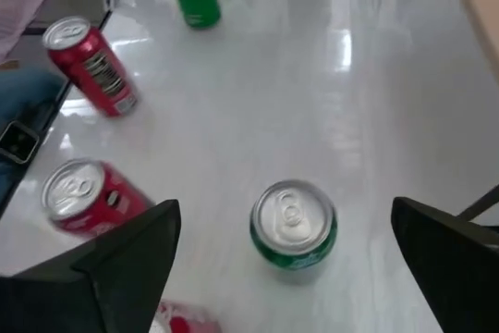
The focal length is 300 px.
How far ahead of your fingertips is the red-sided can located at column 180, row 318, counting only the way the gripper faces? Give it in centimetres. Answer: Roughly 5.1 centimetres ahead of the tips.
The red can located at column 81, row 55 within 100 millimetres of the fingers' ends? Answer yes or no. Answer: No
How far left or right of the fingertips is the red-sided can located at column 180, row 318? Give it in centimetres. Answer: My estimate is 6.1 centimetres left.
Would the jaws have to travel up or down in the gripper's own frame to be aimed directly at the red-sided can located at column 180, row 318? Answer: It's down.
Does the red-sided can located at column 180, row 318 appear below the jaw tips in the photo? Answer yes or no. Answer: Yes.
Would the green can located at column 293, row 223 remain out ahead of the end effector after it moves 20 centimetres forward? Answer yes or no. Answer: No
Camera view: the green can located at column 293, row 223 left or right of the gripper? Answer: The answer is right.
